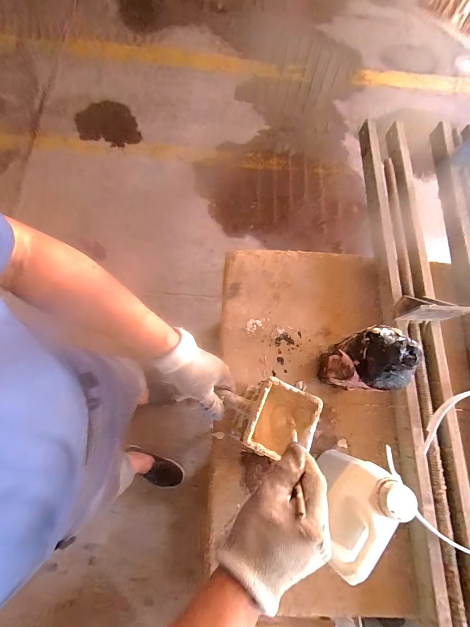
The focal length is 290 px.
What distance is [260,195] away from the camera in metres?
1.718

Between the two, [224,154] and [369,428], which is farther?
[224,154]

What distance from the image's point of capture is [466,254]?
2.392ft

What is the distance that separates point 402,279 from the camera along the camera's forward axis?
721 millimetres

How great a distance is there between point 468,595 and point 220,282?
122.6cm

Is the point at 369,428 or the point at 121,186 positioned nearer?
the point at 369,428

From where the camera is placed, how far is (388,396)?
0.641 m

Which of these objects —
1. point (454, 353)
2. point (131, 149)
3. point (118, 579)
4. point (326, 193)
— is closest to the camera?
point (454, 353)

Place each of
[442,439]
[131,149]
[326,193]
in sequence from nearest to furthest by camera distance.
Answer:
[442,439]
[131,149]
[326,193]

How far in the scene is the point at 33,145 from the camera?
64.01 inches

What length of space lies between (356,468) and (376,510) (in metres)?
0.058

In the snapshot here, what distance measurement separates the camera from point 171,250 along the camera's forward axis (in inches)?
59.41

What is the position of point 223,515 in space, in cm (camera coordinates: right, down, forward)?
(-2.3, 39.3, 56.7)

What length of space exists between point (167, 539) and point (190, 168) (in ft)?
5.978

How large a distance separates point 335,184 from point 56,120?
1.688 metres

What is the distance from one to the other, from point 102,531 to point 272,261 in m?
1.245

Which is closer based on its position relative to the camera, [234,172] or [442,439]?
[442,439]

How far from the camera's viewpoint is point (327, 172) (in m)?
1.813

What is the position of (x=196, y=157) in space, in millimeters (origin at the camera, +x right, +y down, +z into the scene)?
(-231, -930, 1740)

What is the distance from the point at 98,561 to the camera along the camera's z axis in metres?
1.117

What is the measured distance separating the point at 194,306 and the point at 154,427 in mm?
588

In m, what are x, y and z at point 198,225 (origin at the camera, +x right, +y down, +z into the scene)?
(-0.201, -0.483, 1.592)

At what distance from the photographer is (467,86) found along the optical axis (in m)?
1.852
